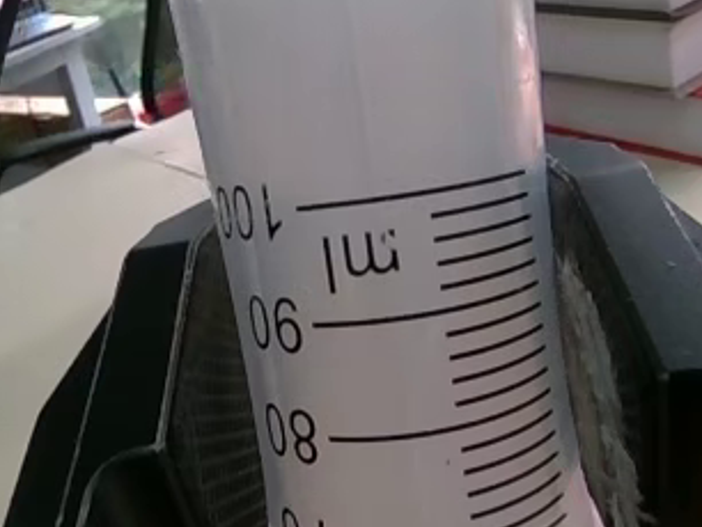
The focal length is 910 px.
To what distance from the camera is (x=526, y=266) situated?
0.08 metres

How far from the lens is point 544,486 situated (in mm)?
89

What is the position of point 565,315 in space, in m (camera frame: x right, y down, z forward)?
(0.020, 0.005, 0.087)

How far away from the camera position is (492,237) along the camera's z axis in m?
0.08

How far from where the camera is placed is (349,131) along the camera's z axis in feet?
0.26

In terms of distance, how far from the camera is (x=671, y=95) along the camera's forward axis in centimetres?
44.1

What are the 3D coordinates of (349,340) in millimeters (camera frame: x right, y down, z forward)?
(0, 7, 83)

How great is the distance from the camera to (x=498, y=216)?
0.267ft

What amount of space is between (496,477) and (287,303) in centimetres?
2.5

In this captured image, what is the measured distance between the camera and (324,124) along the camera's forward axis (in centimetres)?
7.8

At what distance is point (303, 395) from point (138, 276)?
0.02m

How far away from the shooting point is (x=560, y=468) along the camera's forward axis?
90mm

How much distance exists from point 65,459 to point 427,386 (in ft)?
0.11

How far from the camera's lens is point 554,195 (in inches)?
3.43

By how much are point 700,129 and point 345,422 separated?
408mm

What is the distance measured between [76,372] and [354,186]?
2.8 cm

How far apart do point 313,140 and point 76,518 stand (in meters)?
0.04

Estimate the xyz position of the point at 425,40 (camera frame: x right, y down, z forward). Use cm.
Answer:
(0.6, -1.9, 7.8)
